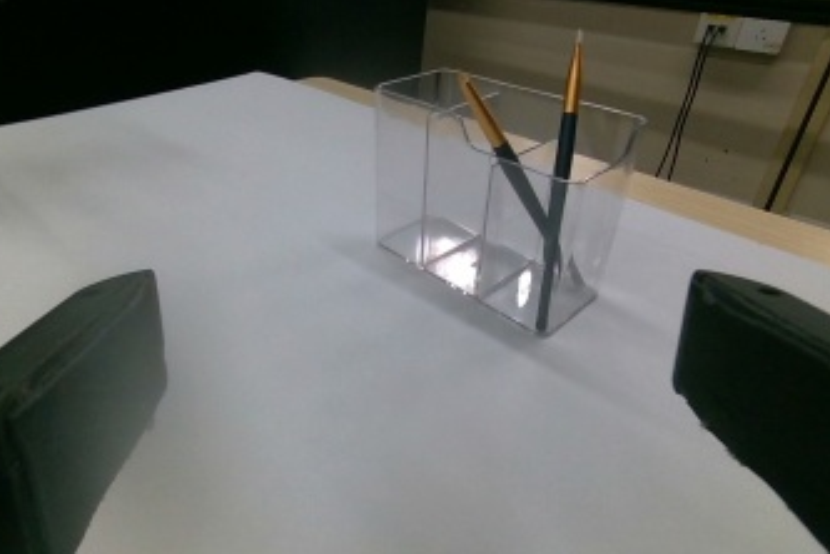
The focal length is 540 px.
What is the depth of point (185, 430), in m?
0.229
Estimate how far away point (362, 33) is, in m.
1.232
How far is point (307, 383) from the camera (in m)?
0.252
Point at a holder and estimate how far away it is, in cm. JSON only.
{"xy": [509, 198], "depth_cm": 25.7}
